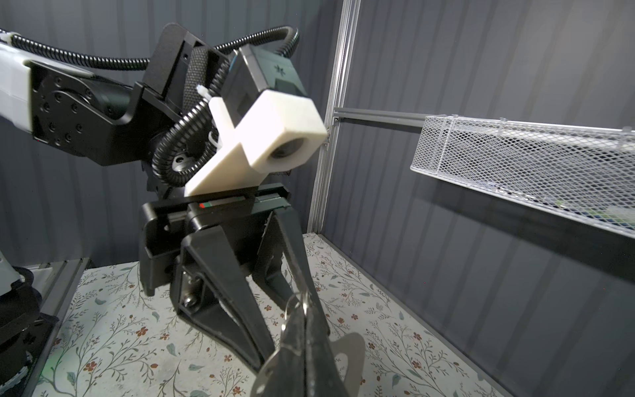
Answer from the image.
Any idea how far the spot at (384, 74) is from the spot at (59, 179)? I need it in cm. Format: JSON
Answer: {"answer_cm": 89.6}
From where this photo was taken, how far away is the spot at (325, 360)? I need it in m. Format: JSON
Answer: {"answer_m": 0.065}
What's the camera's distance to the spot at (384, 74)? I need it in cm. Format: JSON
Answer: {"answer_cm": 67.7}
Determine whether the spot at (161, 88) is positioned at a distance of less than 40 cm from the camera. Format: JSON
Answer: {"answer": true}
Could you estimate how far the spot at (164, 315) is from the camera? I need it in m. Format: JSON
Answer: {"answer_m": 0.473}
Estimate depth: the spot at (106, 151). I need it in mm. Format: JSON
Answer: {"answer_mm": 173}
